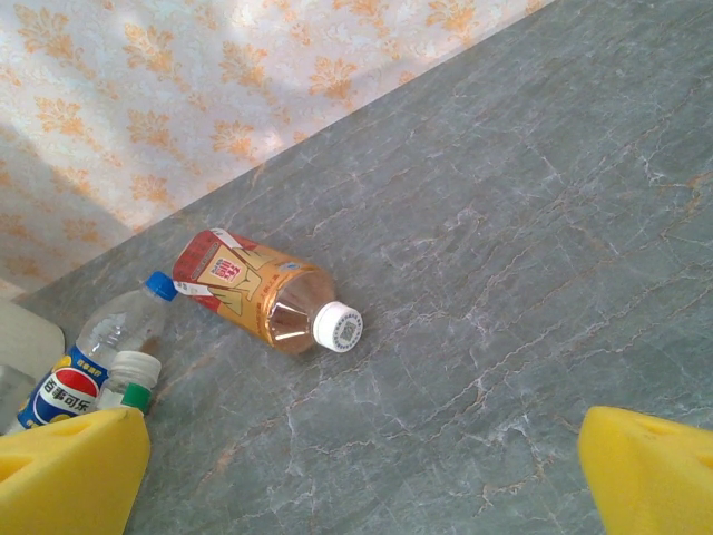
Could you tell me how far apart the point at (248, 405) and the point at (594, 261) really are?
262mm
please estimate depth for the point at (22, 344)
483mm
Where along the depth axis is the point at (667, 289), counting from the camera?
230mm
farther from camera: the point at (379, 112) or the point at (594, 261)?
the point at (379, 112)
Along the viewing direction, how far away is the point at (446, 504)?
229mm
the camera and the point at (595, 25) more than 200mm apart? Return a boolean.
true
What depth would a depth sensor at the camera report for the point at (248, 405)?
334mm
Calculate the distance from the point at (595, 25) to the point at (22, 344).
659mm
